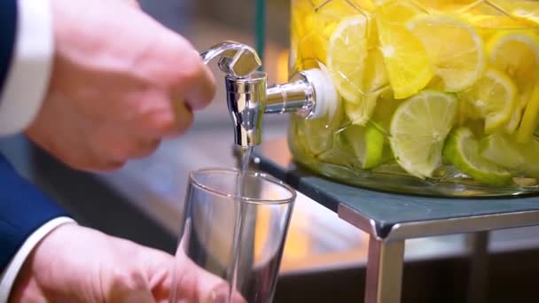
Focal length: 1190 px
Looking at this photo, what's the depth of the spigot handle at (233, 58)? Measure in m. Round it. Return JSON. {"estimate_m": 0.69}
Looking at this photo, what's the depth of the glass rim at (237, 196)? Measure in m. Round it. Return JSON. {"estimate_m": 0.69}
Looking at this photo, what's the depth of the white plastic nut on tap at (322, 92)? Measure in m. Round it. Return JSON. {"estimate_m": 0.74}
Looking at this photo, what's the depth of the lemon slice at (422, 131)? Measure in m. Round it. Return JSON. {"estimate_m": 0.71}
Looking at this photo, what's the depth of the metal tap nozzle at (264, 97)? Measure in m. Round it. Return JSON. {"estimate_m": 0.71}
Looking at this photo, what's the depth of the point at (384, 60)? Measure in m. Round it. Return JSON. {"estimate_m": 0.72}
